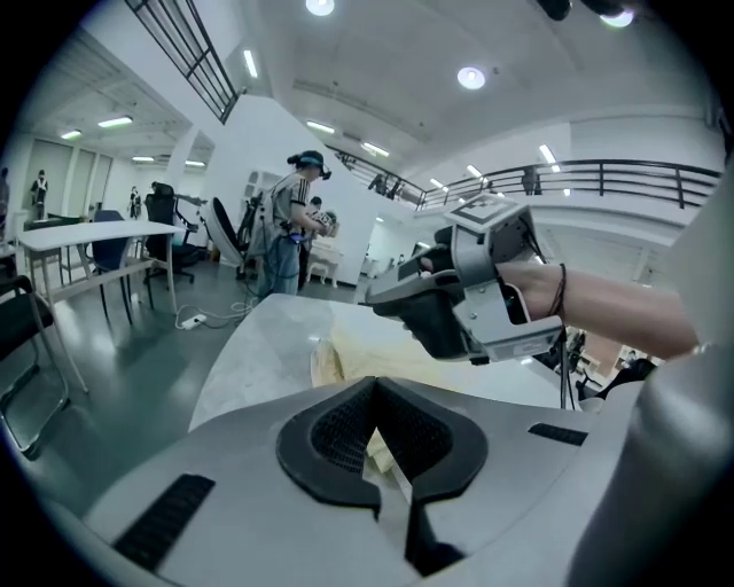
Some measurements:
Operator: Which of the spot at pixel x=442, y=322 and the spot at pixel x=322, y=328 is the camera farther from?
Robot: spot at pixel x=322, y=328
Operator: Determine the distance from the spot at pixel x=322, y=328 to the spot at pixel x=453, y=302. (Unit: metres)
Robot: 0.345
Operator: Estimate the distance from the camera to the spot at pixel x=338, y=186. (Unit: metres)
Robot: 3.388
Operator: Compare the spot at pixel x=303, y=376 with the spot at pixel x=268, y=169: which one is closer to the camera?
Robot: spot at pixel x=303, y=376
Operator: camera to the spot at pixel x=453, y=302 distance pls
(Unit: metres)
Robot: 0.151
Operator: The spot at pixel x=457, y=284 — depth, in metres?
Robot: 0.145
